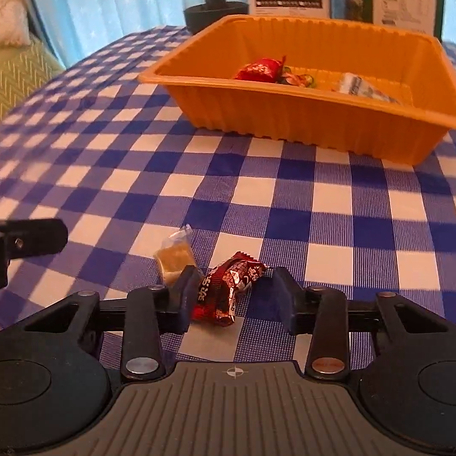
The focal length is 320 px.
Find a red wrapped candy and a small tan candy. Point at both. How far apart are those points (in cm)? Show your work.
Red wrapped candy: at (229, 286), depth ≈ 14.0 cm
Small tan candy: at (174, 259), depth ≈ 17.4 cm
Offset in the image plane ≈ 3.2 cm
Depth offset = 17.4 − 14.0 = 3.4 cm
Total distance = √(offset in the image plane² + depth offset²) = √(3.2² + 3.4²) = 4.7 cm
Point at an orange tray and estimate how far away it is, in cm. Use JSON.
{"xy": [320, 125], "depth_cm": 23.3}
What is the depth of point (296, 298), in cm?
9.4
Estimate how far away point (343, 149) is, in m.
0.25
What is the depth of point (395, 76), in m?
0.33
